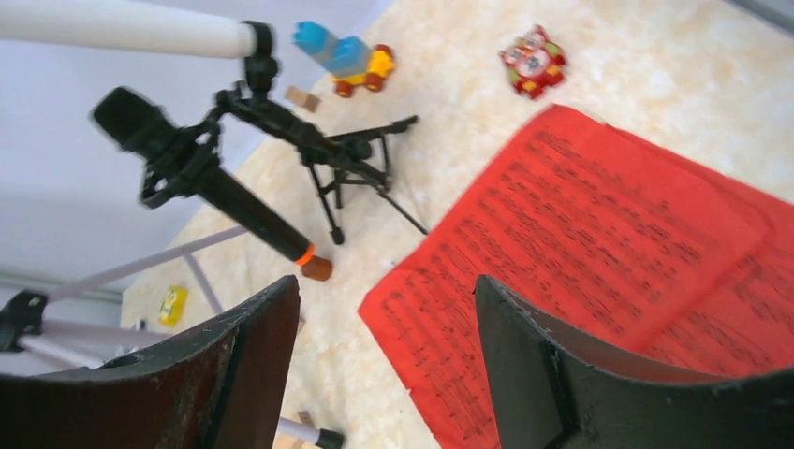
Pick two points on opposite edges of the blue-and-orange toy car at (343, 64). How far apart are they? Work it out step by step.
True size ≈ 12.1 cm
Edges: (302, 51), (387, 78)
Size in the image = √((387 - 302)² + (78 - 51)²) = 89 px
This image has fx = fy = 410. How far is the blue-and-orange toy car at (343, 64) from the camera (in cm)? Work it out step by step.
Distance = focal length · true size / size in the image = 410 · 12.1 / 89 = 55.7 cm
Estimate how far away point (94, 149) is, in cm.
71.2
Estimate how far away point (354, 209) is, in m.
0.53
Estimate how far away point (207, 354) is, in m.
0.08
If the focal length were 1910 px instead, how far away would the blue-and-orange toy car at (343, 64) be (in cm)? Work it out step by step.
Distance = focal length · true size / size in the image = 1910 · 12.1 / 89 = 259.7 cm
